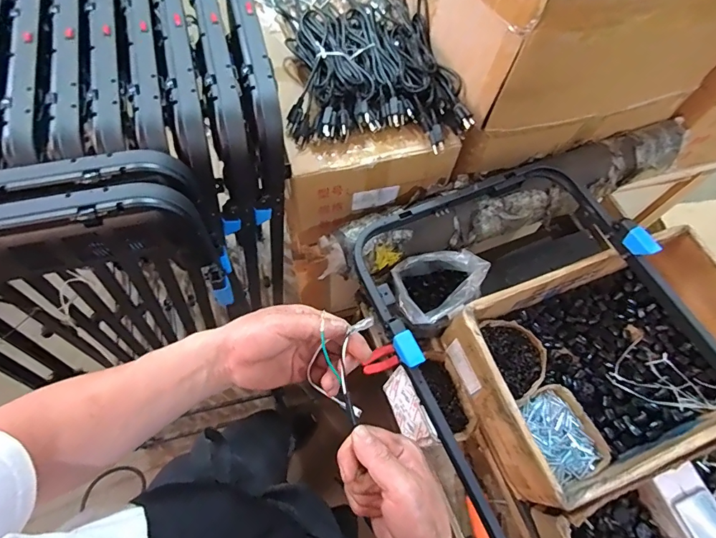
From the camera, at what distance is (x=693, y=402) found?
2.705 feet

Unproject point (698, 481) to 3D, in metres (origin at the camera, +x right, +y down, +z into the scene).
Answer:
(0.600, 0.374, 0.742)

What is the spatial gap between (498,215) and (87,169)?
0.725 m

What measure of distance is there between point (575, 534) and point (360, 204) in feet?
2.415

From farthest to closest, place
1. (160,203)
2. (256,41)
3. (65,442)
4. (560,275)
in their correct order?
(560,275)
(256,41)
(160,203)
(65,442)

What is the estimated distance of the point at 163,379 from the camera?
0.411m

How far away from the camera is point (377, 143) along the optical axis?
828 mm

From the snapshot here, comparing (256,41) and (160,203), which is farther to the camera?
(256,41)

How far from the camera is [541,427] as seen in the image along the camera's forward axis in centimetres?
77.0

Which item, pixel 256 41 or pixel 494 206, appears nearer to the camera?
pixel 256 41

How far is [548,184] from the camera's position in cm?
86.2

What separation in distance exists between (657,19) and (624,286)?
1.749ft

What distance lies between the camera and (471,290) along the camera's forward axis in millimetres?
821

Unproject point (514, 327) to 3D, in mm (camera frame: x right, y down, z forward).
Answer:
(317, 119, 850)

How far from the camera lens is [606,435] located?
81.2 cm

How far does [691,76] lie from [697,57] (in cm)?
6.4

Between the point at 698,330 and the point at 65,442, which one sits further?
the point at 698,330

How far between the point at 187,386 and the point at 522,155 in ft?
2.670

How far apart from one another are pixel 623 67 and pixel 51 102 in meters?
0.965

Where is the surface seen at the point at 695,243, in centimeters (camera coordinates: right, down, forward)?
(67.6, -5.1, 84.2)

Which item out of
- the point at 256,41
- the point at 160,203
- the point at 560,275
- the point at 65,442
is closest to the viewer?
the point at 65,442

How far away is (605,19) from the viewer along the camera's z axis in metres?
0.616

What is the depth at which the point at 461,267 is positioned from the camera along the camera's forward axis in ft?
2.724
